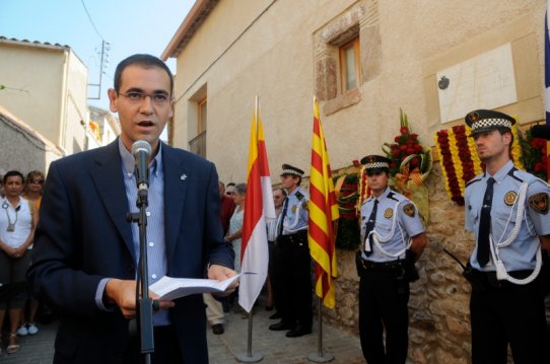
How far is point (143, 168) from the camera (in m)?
1.306
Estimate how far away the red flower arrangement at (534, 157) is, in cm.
294.1
